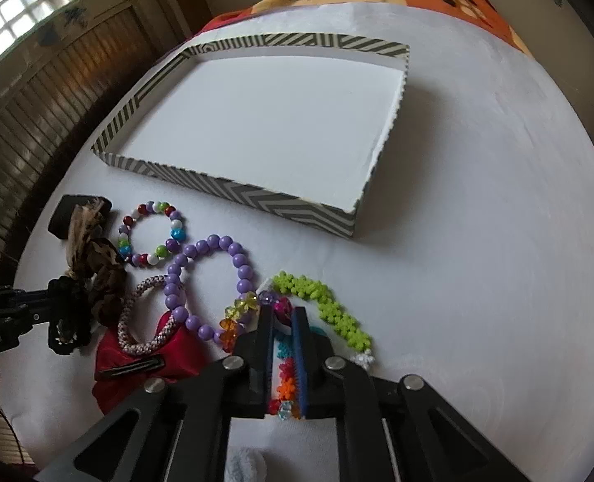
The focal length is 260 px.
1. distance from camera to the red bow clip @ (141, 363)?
about 12.1cm
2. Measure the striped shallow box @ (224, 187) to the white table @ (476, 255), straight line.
about 17.8cm
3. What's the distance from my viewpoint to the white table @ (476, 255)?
about 14.0cm
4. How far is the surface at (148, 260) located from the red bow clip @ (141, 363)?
about 7.8cm
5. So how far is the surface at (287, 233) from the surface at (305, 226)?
about 1.3cm
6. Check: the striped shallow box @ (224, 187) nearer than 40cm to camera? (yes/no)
yes
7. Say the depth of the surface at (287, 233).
about 16.7cm
